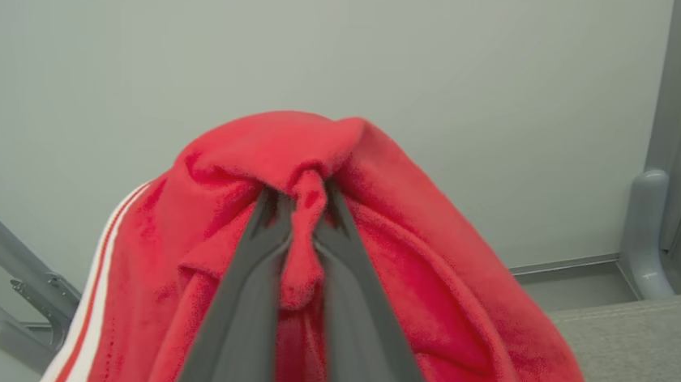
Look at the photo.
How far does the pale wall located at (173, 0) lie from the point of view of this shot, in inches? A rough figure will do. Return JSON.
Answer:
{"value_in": 15}
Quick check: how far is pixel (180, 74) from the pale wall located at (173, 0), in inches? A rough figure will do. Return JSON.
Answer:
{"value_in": 3}
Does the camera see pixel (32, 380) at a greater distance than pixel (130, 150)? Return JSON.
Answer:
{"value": true}
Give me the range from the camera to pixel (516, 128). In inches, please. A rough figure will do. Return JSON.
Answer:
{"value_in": 19}
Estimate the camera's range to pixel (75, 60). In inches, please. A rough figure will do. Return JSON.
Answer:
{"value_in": 17}
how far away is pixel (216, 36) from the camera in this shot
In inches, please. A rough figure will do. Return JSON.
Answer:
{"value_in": 16}
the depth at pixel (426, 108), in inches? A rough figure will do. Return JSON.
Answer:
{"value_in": 18}
